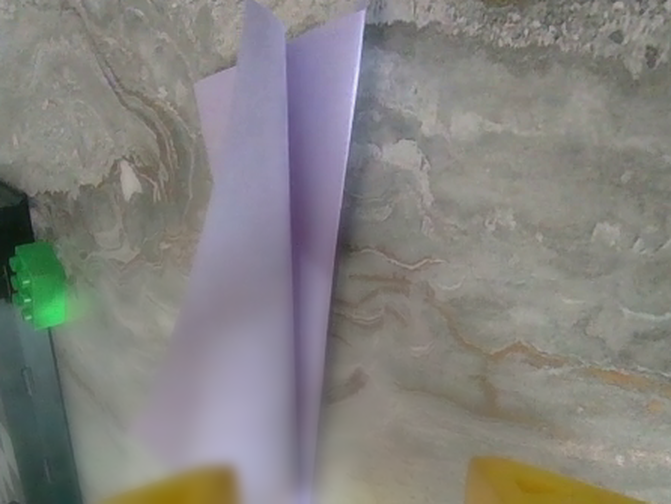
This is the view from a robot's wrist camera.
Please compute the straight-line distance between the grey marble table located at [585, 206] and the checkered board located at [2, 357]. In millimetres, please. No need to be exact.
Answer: 424 mm
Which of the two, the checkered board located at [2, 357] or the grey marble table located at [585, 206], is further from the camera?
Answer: the checkered board
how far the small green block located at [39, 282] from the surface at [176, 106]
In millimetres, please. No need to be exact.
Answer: 210 mm
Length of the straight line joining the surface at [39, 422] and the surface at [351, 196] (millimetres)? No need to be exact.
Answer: 393 mm
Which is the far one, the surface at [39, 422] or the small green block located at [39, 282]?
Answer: the surface at [39, 422]
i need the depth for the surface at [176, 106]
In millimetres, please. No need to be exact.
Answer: 216 mm
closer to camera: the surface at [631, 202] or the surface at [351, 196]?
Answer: the surface at [631, 202]
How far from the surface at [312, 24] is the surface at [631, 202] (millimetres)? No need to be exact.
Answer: 92 mm
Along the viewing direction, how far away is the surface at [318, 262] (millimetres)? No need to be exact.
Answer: 167 mm
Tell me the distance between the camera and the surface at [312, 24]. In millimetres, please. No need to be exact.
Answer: 153 mm
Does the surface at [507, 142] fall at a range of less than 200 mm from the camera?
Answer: yes
